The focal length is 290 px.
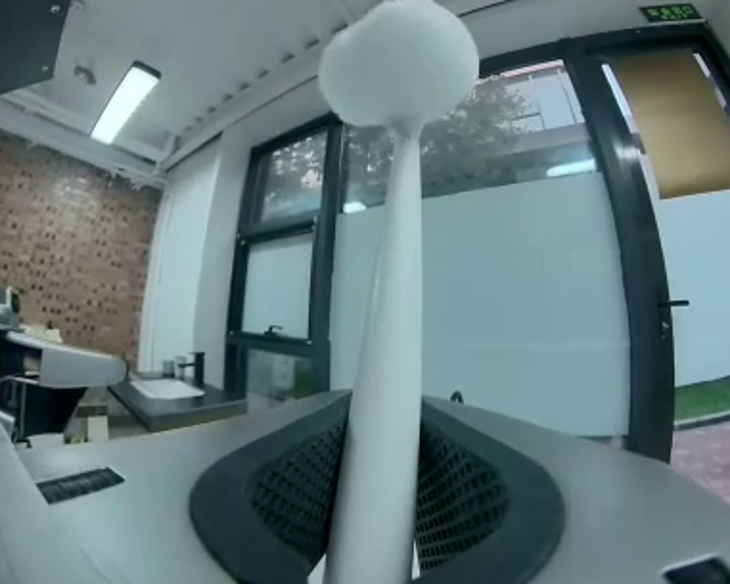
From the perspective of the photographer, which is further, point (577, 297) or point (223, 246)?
point (223, 246)

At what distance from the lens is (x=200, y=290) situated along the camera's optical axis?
2.242 metres

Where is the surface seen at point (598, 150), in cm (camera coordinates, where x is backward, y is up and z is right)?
(-110.9, 69.2, 122.4)

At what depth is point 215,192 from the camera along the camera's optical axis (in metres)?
2.305

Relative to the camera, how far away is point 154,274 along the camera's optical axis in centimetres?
284.2

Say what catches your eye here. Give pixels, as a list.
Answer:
- brush handle (384,404)

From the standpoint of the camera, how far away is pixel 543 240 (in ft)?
4.278

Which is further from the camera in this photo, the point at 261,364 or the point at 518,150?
the point at 261,364

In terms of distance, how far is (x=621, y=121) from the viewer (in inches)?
39.72

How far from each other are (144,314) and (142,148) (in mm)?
1830

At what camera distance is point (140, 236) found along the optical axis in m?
2.887

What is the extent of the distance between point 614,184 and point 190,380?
8.664ft

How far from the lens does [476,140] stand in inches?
59.53

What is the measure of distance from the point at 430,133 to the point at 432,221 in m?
0.628

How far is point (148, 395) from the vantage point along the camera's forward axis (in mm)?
1294

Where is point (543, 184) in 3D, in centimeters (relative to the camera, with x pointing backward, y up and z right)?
(-130.6, 54.8, 95.9)

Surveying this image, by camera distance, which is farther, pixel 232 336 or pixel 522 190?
pixel 232 336

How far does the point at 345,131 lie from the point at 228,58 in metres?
1.150
